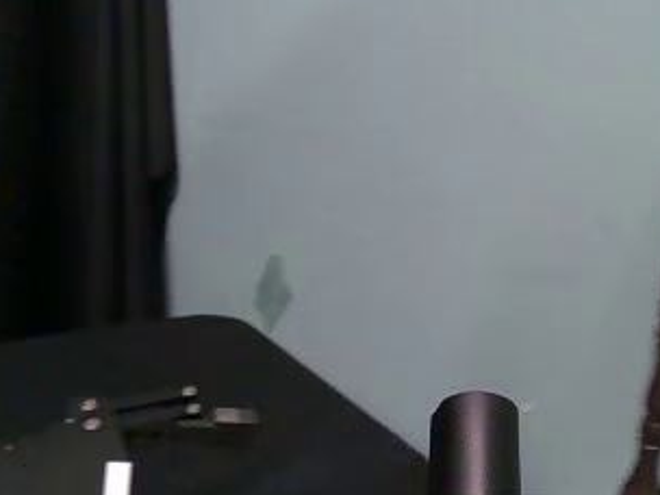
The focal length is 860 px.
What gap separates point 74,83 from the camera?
3.130 feet

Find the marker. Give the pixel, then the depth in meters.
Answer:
(476, 485), 0.161 meters

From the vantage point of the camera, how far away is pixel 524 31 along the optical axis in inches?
20.47

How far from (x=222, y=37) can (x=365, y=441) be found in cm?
44.7

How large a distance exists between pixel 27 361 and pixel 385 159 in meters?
0.342

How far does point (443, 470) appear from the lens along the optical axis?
0.542 feet

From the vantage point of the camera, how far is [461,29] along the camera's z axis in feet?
1.862

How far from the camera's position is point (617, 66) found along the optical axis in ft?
1.517

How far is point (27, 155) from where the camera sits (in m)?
0.994

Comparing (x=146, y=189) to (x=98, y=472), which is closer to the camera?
(x=98, y=472)

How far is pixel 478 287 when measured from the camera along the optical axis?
0.571 m

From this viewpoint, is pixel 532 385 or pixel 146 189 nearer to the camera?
pixel 532 385

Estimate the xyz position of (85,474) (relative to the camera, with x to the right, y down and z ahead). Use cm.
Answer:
(-9.1, 8.6, 33.4)

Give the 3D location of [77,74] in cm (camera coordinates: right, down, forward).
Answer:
(-26.5, -18.4, 95.1)

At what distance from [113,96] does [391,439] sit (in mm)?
521

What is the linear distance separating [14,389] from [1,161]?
14.48 inches

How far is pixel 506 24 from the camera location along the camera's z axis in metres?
0.532
